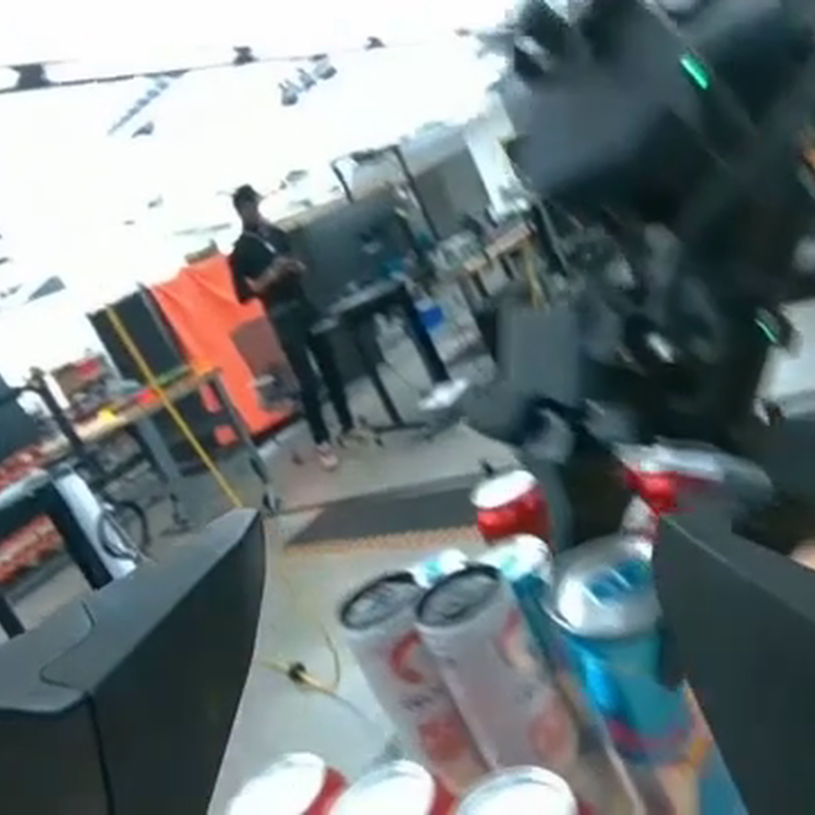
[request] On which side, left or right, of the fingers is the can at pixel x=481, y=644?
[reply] Right, as far as I can tell.
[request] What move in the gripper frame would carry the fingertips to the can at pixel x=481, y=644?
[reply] The gripper should go 0.035 meters right, 0.189 meters down and 0.223 meters forward.
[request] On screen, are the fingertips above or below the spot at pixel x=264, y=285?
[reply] The fingertips appear below the spot at pixel x=264, y=285 in the image.
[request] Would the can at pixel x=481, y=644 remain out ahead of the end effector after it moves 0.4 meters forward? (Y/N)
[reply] N
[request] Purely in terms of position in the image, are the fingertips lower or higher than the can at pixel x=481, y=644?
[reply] In the image, the fingertips appear higher than the can at pixel x=481, y=644.
